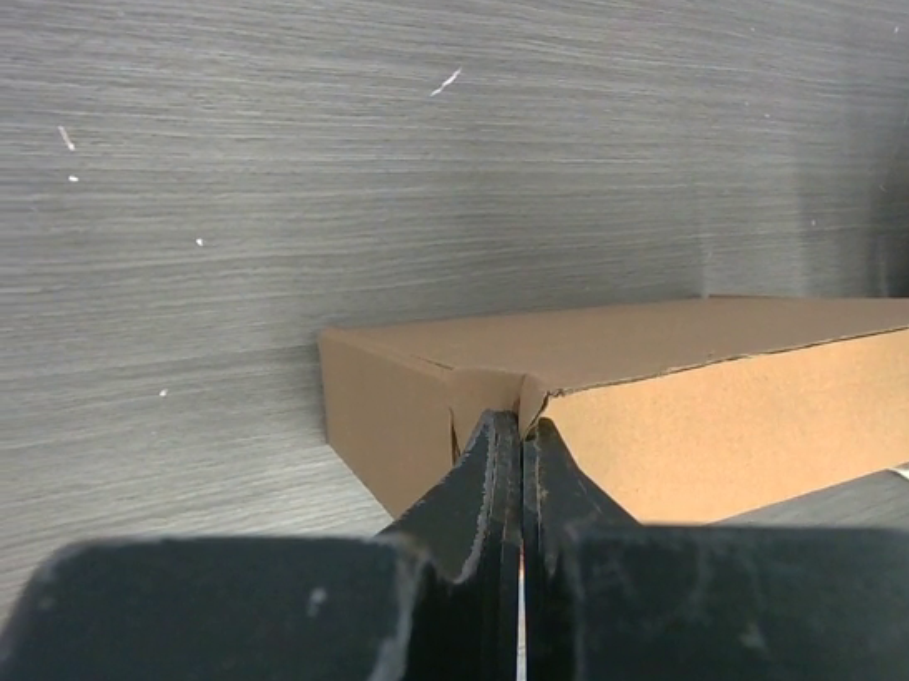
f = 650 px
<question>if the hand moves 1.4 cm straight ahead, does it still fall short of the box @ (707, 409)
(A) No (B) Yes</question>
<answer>B</answer>
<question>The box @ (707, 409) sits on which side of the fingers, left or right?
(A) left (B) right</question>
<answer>B</answer>
